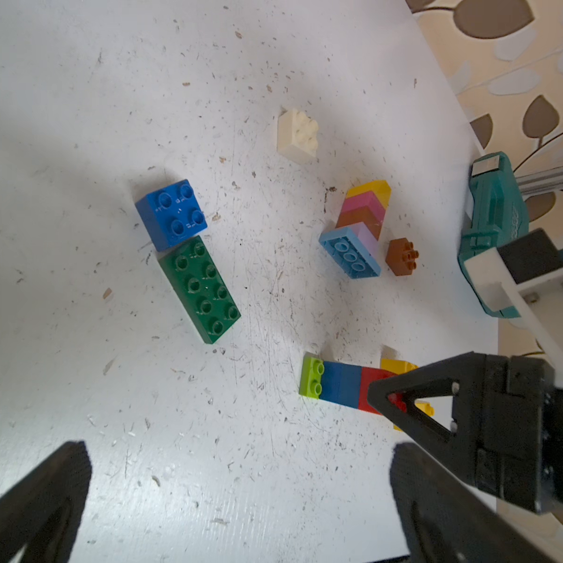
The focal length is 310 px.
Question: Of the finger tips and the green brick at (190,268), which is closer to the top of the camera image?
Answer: The green brick at (190,268)

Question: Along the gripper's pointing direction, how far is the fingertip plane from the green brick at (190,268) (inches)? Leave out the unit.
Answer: 4.9

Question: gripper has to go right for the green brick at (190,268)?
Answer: No

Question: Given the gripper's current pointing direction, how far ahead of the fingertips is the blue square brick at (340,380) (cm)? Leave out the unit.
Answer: 14.2

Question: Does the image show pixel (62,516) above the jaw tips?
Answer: No

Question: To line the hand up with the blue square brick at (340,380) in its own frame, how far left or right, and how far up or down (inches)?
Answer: 3.4 to the right, 4.1 down

